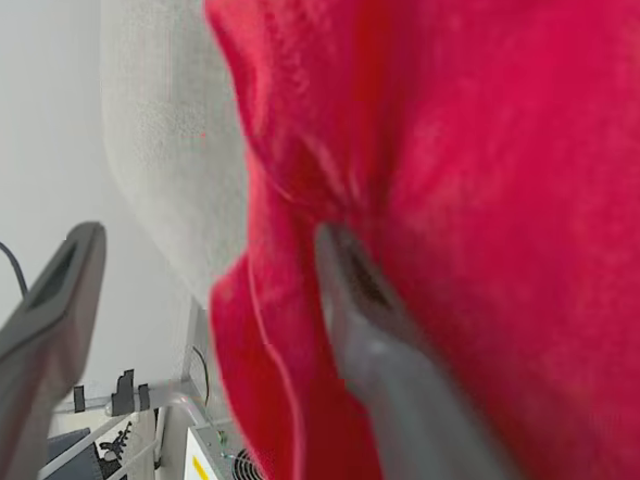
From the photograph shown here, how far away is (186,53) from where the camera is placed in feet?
0.799

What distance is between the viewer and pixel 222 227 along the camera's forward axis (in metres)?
0.237

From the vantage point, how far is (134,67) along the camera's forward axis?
310 mm

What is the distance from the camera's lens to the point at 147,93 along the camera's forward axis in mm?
295

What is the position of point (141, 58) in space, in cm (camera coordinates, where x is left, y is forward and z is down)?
(10.4, 29.9, -10.9)

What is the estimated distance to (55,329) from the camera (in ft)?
0.240

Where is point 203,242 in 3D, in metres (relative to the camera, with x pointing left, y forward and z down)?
(0.056, 0.255, 0.001)

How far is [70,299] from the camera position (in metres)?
0.078

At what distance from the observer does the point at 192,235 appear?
0.869ft

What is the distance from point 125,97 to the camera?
332 mm
